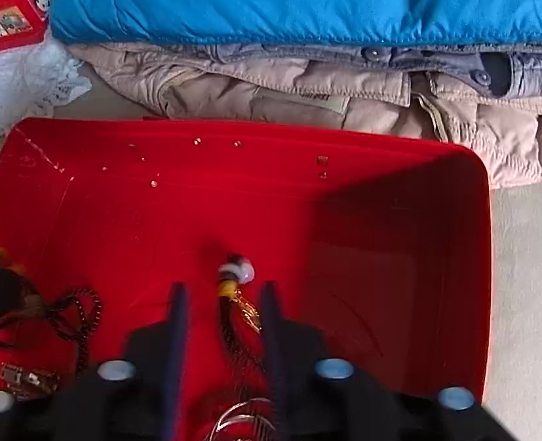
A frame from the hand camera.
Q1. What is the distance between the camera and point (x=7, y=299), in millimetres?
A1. 130 mm

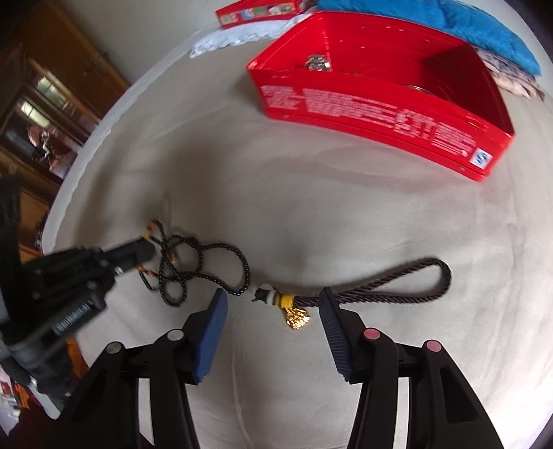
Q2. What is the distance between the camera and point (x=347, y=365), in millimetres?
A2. 61 mm

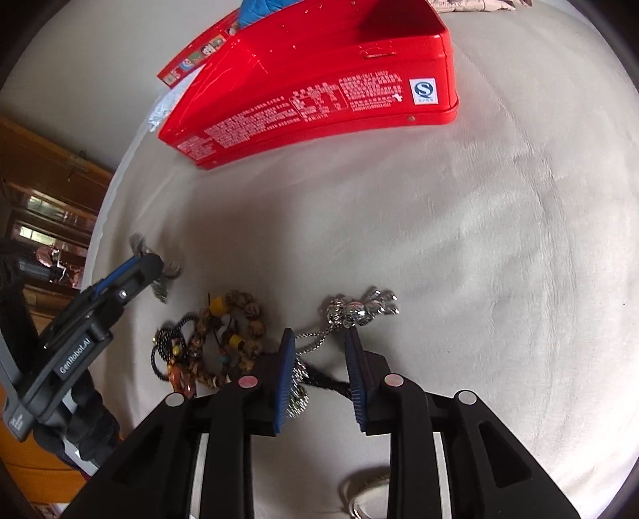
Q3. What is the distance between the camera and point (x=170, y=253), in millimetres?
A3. 214 mm

